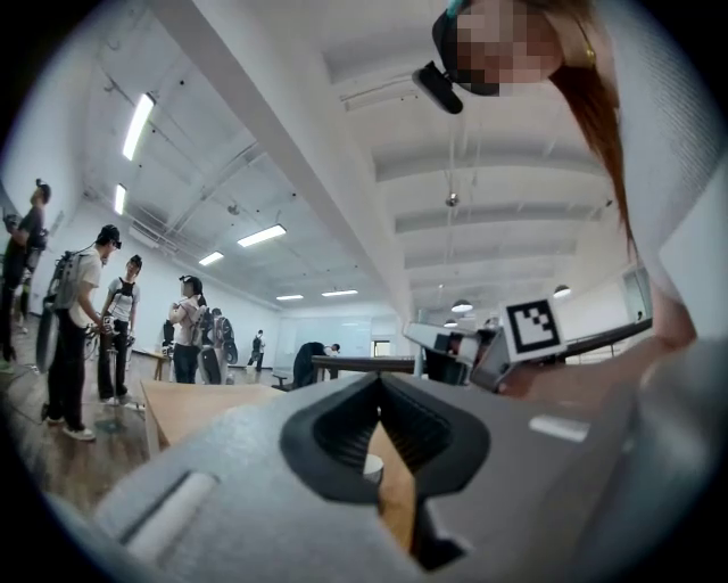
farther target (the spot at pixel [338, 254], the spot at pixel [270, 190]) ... the spot at pixel [338, 254]
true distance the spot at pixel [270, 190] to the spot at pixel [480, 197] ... 359 centimetres
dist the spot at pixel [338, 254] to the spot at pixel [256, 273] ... 284 centimetres
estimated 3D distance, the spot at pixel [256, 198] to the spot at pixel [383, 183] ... 223 centimetres
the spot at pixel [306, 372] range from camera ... 181 centimetres
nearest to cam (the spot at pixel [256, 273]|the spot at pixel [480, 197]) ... the spot at pixel [480, 197]
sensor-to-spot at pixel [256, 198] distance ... 254 centimetres
